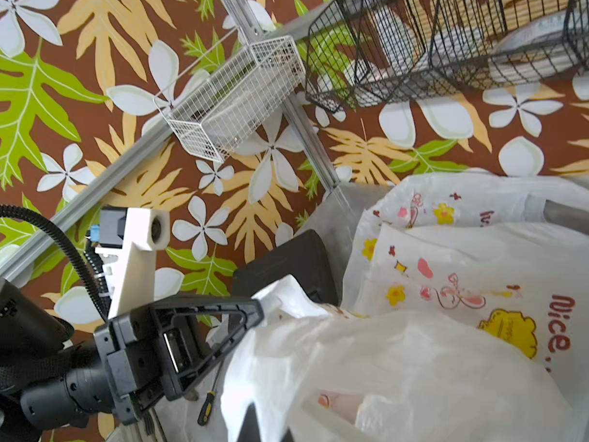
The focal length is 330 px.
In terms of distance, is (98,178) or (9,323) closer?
(9,323)

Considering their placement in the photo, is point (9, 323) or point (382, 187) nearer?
point (9, 323)

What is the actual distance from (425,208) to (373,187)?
0.762 ft

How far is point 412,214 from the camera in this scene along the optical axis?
2.102ft

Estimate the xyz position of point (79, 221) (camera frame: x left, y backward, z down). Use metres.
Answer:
(0.425, -0.601, 0.002)

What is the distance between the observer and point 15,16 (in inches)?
20.04

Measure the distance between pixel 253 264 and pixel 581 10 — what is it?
2.073 ft

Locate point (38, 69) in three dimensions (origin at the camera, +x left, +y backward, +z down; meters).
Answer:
(0.449, -0.537, -0.247)

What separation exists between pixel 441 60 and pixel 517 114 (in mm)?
138

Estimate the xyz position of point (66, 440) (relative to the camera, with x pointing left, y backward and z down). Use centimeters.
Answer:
(49.7, -64.2, 44.6)

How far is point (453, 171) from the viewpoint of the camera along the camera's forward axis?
0.697 meters

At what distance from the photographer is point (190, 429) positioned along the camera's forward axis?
60.5cm

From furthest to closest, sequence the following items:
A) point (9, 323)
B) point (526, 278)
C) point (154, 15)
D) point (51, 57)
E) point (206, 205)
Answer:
point (206, 205) → point (154, 15) → point (51, 57) → point (526, 278) → point (9, 323)

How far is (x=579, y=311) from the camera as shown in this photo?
0.410m

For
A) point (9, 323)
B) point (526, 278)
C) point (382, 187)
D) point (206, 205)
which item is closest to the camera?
point (9, 323)

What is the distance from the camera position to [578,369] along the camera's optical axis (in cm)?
38.7

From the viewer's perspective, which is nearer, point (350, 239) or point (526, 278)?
point (526, 278)

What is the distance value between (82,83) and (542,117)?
2.504 feet

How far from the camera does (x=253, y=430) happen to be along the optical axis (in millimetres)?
77

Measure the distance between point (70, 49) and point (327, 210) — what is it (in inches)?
25.35

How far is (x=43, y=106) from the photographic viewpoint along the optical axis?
547 mm

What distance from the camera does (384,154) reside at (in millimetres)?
796

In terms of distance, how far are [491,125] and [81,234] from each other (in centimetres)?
76.5
